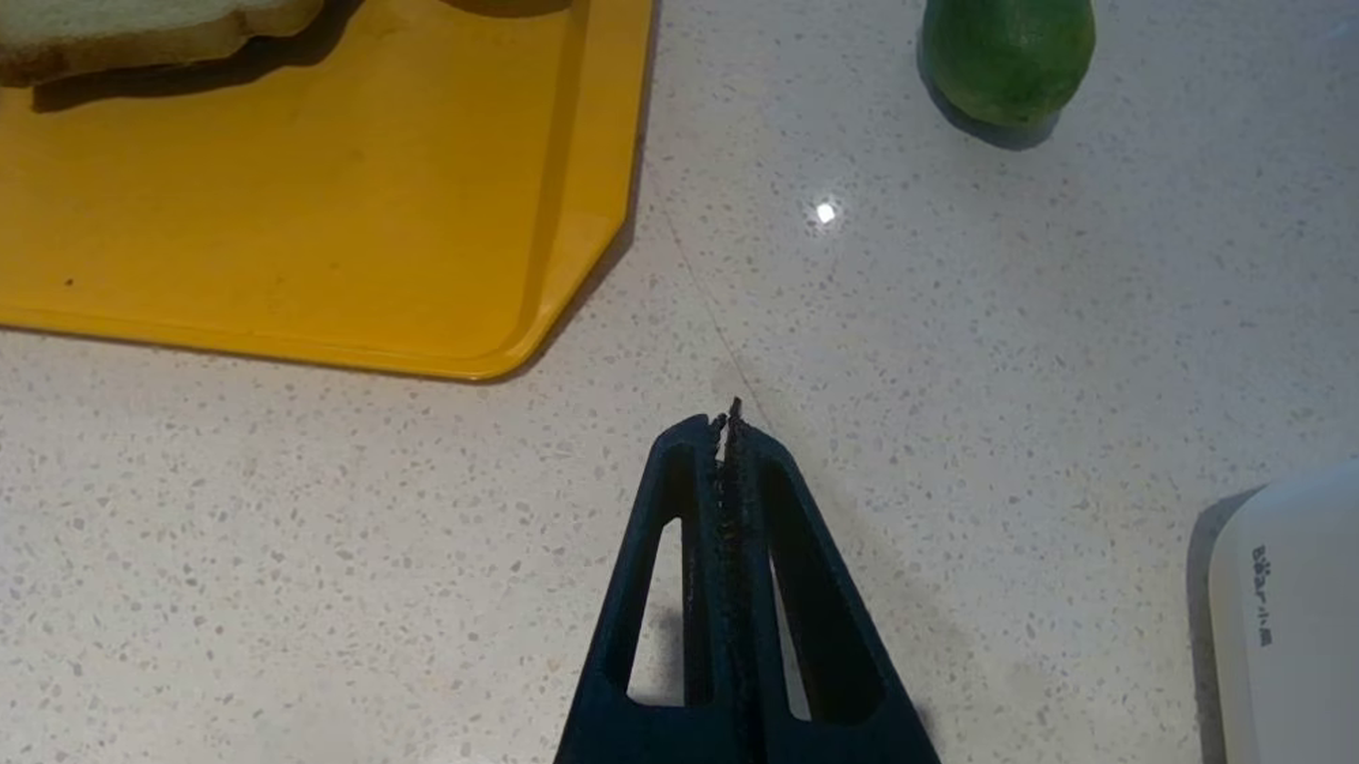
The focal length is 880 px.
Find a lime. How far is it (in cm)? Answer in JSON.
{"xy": [1005, 45], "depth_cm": 35.1}
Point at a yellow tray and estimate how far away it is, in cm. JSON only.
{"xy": [334, 199], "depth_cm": 36.8}
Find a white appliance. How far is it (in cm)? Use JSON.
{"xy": [1356, 549], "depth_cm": 26.0}
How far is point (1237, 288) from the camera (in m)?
0.381
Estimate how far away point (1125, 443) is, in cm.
35.7
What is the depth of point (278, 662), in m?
0.314
